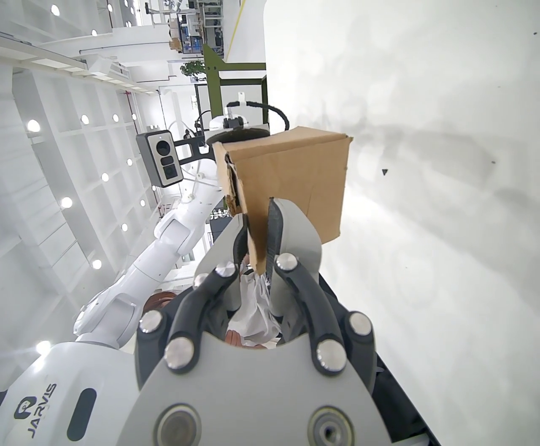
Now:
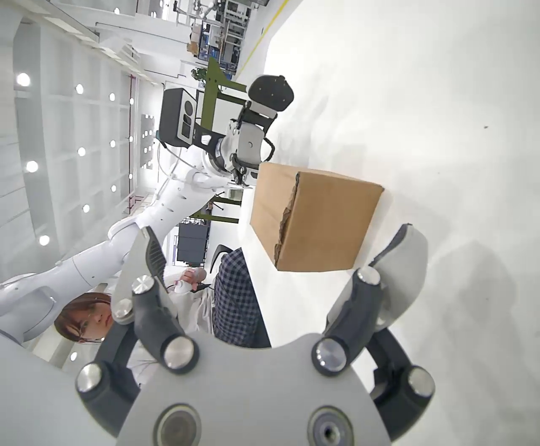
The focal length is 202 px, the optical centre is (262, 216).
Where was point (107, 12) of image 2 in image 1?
[86, 37]
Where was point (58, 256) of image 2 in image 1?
[115, 274]
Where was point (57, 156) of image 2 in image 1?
[85, 187]
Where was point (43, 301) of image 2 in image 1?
[124, 307]
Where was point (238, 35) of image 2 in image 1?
[216, 16]
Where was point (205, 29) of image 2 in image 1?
[182, 21]
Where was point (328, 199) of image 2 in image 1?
moved
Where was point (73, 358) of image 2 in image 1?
hidden
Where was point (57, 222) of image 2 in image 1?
[104, 245]
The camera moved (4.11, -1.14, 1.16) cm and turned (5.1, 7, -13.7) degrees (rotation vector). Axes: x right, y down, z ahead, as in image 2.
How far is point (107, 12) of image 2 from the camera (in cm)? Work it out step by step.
In image 1: (86, 37)
Lens distortion: too large to triangulate
Depth ≈ 398.2 cm
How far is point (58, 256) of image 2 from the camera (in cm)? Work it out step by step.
In image 1: (115, 274)
Lens distortion: too large to triangulate
Depth ≈ 439.2 cm
